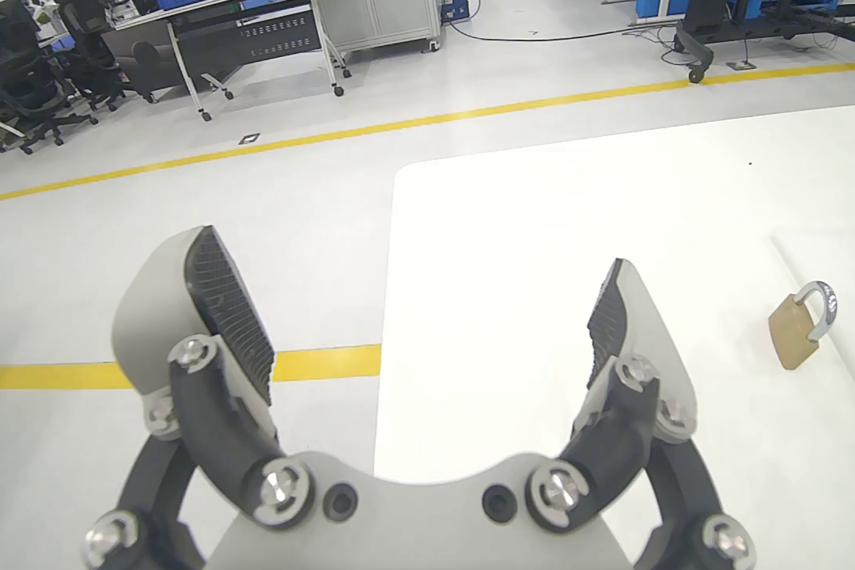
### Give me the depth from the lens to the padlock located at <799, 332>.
about 248 mm

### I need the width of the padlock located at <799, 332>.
about 34 mm

